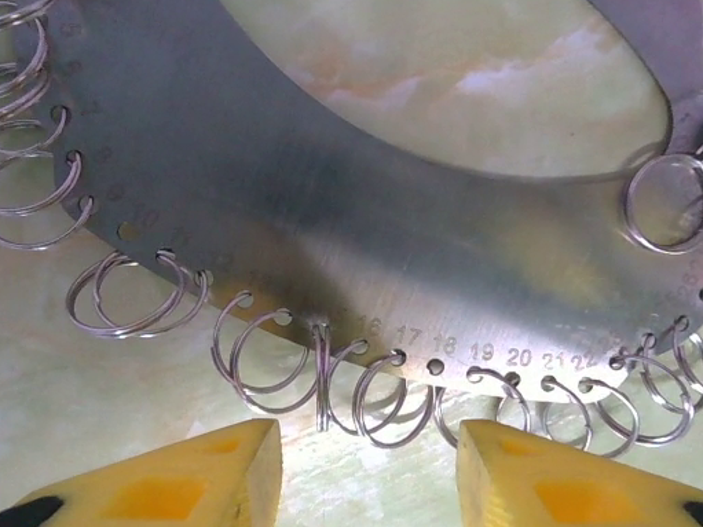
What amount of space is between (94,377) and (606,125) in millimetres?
136

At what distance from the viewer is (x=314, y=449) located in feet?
0.45

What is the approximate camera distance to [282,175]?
12.4 centimetres

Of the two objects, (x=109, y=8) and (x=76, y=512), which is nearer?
(x=76, y=512)

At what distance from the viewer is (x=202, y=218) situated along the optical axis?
124 millimetres

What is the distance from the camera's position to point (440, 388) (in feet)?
0.45

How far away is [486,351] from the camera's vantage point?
0.14 metres

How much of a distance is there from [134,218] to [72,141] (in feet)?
0.07

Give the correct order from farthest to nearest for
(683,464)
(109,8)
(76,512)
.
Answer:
(683,464)
(109,8)
(76,512)

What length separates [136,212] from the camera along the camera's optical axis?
0.12m

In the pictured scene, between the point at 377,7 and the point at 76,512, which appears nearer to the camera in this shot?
the point at 76,512

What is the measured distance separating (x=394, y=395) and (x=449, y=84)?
0.251 feet

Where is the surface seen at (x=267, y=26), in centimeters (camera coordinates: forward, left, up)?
(11.8, 1.9, 5.2)

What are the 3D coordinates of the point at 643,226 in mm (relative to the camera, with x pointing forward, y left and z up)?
(133, -73, 9)

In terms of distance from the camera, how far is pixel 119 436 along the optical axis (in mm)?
132

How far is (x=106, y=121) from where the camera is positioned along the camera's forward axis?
0.12 meters

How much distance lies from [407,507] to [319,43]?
0.12m

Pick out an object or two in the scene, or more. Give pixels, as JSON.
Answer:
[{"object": "keyring", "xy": [322, 379]}]
